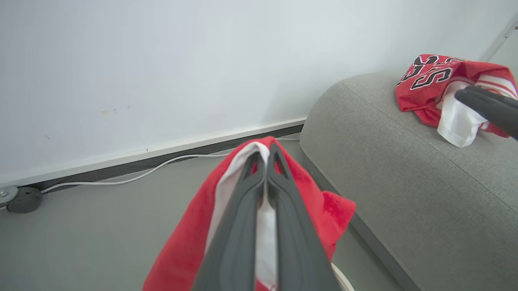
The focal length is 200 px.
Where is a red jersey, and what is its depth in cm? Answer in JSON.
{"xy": [435, 78], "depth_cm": 29.6}
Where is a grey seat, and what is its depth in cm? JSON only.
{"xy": [405, 169], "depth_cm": 32.4}
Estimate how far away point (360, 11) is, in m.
0.507
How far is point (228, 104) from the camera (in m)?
0.520
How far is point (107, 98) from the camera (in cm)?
36.6
